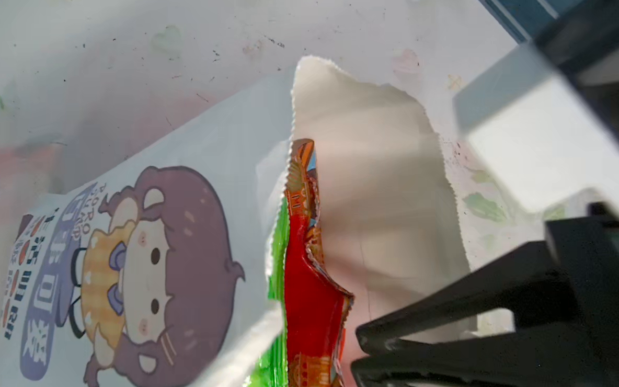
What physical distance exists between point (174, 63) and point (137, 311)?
356 millimetres

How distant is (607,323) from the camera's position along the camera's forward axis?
0.413ft

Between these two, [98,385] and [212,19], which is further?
[212,19]

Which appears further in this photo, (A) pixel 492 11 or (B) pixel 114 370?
(A) pixel 492 11

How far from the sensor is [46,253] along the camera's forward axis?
146 millimetres

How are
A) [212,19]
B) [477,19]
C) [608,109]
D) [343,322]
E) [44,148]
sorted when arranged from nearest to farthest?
[608,109]
[343,322]
[44,148]
[212,19]
[477,19]

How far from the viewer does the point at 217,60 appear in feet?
1.35

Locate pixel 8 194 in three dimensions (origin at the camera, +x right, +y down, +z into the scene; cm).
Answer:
(-30.2, 0.0, 29.3)

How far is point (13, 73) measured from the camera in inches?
12.85

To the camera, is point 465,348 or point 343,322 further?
point 343,322

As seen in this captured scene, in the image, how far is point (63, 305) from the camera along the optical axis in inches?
4.86

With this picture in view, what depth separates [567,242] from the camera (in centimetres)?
15.3

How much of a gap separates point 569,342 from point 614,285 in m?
0.03

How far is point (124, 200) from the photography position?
12.9 centimetres

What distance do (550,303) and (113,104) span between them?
1.270 feet

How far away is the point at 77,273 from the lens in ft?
0.42

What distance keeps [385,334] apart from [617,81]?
114 mm

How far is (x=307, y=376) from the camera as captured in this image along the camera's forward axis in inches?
7.60

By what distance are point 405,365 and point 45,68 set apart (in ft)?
1.40

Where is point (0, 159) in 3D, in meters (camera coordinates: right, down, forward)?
(-0.316, -0.035, 0.299)

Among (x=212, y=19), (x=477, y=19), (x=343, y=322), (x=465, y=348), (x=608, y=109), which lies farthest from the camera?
(x=477, y=19)

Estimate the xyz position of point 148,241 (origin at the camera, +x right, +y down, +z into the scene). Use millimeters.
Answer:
(-56, 16, 113)
